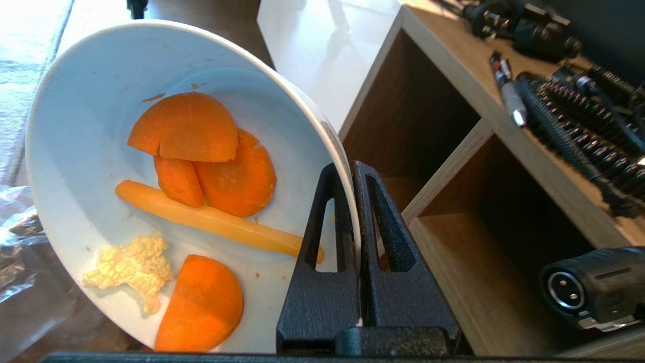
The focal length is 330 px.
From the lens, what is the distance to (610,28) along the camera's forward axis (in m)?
0.53

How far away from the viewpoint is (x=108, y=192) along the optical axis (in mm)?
141

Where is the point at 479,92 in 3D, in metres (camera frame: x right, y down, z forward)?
(0.127, -0.075, 0.266)

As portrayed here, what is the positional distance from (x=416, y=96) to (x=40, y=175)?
0.42m

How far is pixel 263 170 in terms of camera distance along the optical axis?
14.6 cm

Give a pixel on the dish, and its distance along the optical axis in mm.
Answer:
(81, 126), 121 mm

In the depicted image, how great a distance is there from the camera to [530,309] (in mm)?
329

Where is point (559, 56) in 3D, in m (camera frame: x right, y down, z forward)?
(0.294, -0.158, 0.404)

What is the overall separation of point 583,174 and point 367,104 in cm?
28.5

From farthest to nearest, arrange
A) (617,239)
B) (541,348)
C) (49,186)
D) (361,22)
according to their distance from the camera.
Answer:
1. (361,22)
2. (541,348)
3. (617,239)
4. (49,186)

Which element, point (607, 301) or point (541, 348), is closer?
point (607, 301)

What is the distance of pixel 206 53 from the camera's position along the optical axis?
109 mm

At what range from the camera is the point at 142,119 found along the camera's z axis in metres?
0.13

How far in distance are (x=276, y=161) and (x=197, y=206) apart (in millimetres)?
41

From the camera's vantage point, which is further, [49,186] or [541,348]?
[541,348]

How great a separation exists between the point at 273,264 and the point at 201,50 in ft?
0.35

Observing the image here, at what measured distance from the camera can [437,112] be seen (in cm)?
47.6

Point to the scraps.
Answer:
[206,152]

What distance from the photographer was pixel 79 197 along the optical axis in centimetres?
13.2
